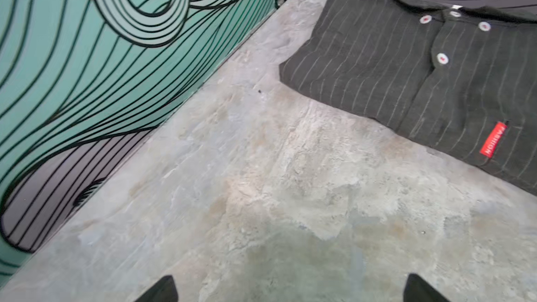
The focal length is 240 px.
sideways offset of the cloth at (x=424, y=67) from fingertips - Right: 140 mm.
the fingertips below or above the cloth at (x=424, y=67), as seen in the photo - Below.
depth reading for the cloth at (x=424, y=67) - 240 mm.
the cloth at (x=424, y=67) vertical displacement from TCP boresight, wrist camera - Up: 49 mm.
